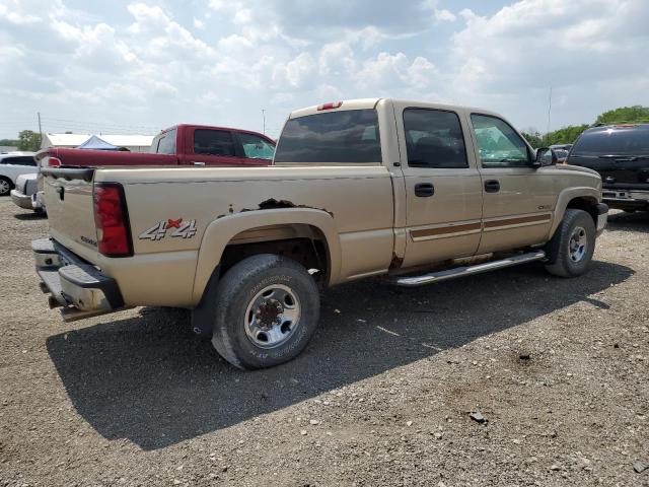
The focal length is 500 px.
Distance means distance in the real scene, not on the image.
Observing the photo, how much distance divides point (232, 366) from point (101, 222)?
1389 millimetres

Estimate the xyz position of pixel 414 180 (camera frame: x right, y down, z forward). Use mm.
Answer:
(737, -520, 4066)

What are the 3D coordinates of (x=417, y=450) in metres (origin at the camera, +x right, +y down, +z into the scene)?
(0.49, 1.09, 2.62)

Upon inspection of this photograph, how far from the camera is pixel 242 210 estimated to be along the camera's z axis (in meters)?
3.23

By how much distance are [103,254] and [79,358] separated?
4.19 ft

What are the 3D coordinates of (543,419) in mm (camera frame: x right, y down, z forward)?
(1278, 1029, 2896)

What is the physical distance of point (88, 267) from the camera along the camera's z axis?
3.15m

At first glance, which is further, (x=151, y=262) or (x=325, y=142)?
(x=325, y=142)

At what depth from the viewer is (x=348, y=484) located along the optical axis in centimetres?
237

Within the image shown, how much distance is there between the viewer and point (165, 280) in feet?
10.0

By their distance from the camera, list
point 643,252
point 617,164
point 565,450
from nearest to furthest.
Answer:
point 565,450 < point 643,252 < point 617,164

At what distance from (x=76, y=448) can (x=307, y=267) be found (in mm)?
2115

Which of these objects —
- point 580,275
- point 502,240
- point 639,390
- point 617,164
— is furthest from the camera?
point 617,164

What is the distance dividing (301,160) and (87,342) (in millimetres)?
2469

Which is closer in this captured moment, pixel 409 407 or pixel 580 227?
pixel 409 407

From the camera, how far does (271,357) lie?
350 cm

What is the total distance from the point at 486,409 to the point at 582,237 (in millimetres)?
3759

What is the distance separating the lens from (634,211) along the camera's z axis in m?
10.4

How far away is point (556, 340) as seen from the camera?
4008mm

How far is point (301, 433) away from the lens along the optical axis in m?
2.79

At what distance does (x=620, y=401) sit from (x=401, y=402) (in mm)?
1365

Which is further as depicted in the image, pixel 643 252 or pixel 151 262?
pixel 643 252

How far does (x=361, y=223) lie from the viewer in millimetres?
3791
